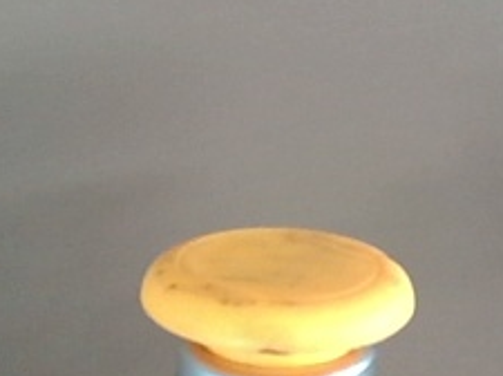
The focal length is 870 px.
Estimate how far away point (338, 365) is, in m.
0.117
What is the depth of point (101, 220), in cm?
29.9
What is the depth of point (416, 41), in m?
0.289
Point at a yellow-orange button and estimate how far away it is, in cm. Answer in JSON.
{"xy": [267, 296], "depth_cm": 11.4}
